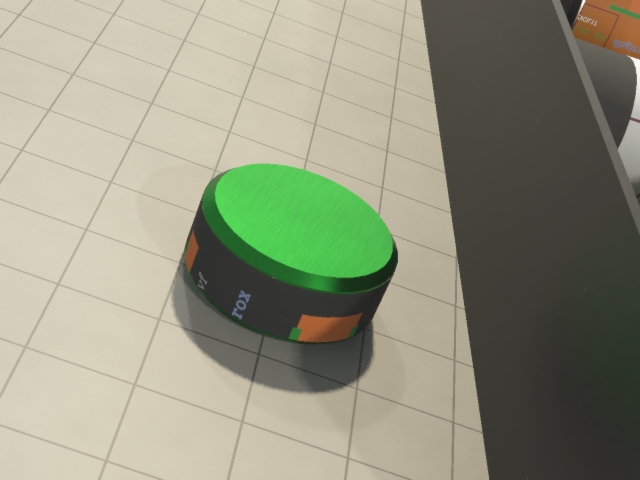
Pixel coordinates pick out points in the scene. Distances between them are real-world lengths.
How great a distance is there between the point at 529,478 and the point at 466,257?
0.166 m

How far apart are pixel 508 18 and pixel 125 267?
252mm

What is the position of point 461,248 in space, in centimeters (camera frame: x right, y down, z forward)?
(6.8, 0.4, 59.2)

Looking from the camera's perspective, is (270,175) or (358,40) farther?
(358,40)

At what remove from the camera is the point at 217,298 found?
48.9cm

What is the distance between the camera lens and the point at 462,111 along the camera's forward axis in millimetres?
664

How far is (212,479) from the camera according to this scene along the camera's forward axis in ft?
1.374

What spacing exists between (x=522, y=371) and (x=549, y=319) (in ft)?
0.080

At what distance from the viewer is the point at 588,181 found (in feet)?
1.509

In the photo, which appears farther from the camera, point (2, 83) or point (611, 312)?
point (2, 83)

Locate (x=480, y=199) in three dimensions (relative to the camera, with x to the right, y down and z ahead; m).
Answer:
(0.076, -0.019, 0.585)

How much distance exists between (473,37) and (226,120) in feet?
0.510

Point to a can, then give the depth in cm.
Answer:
(290, 254), 48.1 cm

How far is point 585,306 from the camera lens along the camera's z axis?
0.429m

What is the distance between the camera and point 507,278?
51.6cm

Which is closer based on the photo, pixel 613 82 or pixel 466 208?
pixel 466 208

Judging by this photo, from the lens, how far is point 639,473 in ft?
1.168

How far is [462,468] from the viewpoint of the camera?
1.537 feet
